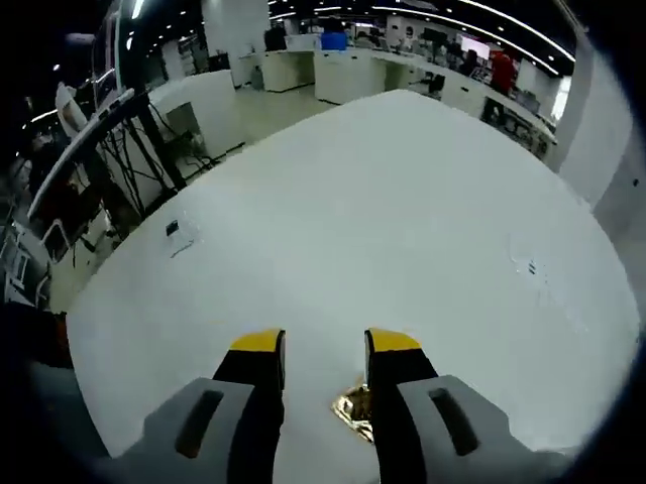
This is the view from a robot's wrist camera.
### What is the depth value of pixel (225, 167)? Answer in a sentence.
From where the picture was taken, pixel (225, 167) is about 31.1 centimeters away.

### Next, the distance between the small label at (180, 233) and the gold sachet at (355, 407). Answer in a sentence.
The real-world distance between the small label at (180, 233) and the gold sachet at (355, 407) is approximately 27.7 centimeters.

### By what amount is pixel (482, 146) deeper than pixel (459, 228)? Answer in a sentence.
Along the optical axis, pixel (482, 146) is offset behind pixel (459, 228) by 15.3 centimeters.

